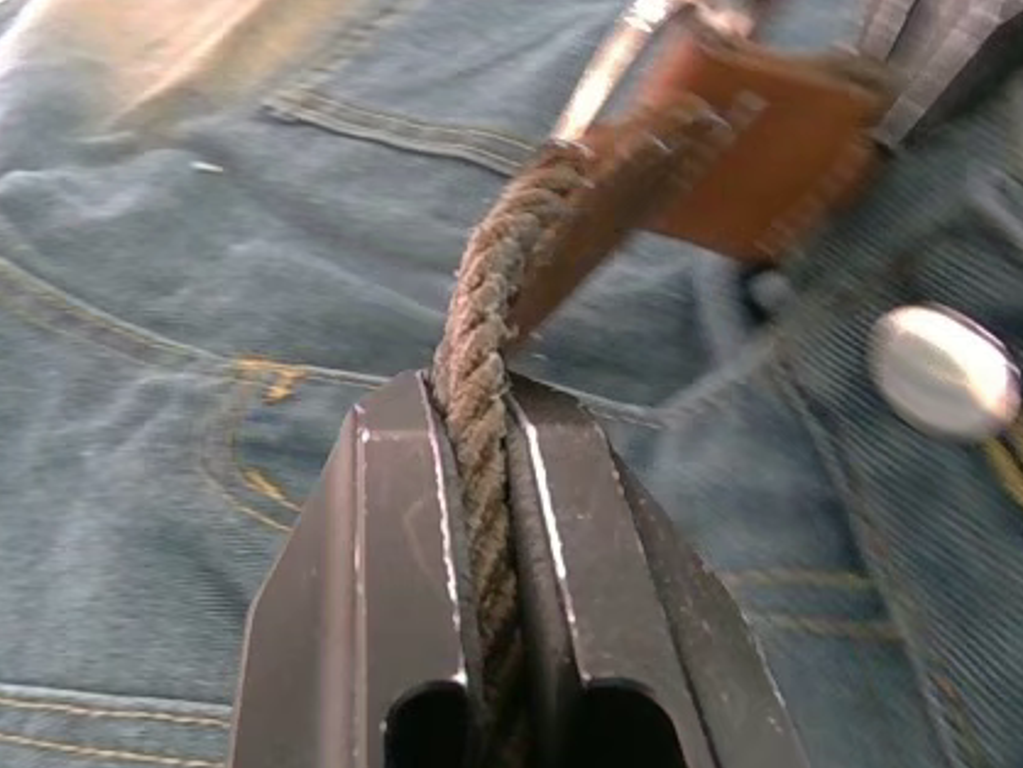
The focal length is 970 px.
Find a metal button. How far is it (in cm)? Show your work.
Position in the image: (948, 375)
Opposite edges: (874, 327), (1012, 419)
Span in pixels = sqrt((1012 - 874)**2 + (419 - 327)**2) = 166 px
Actual span ~ 2.1 cm
Distance from the camera = focal length * actual span / span in pixels = 970 * 2.1 / 166 = 12.3 cm
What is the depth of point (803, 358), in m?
0.14
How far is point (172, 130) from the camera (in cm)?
29.1
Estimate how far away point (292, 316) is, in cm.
21.6
